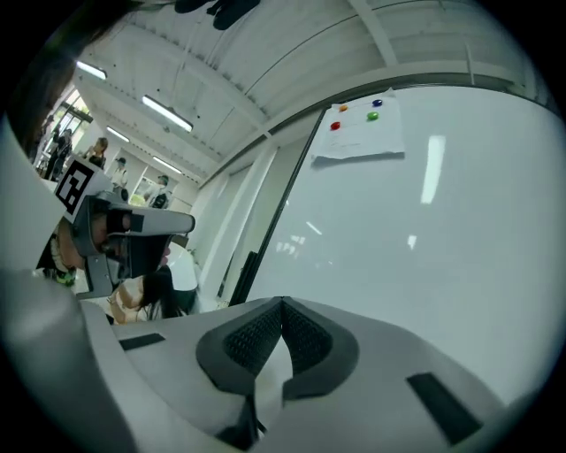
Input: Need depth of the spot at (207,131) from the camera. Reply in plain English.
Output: Approximately 7.2 feet.
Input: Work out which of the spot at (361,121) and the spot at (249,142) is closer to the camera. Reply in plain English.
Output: The spot at (361,121), by the look of it.
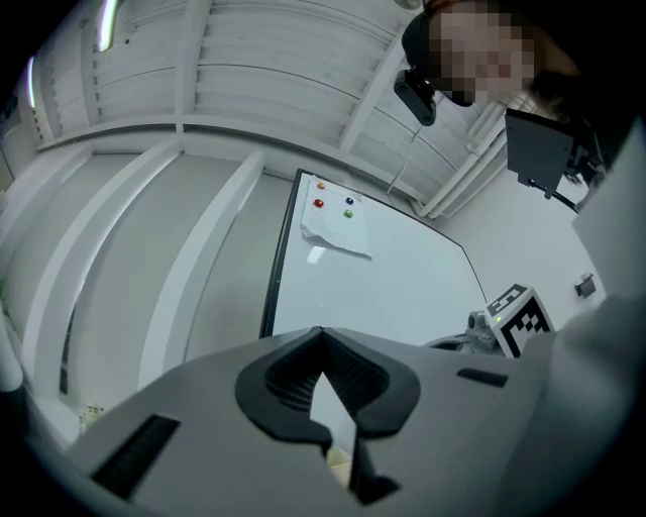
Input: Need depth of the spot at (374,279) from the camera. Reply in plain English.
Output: Approximately 1.2 feet.
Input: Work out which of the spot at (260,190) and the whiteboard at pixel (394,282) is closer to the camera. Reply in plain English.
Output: The whiteboard at pixel (394,282), by the look of it.
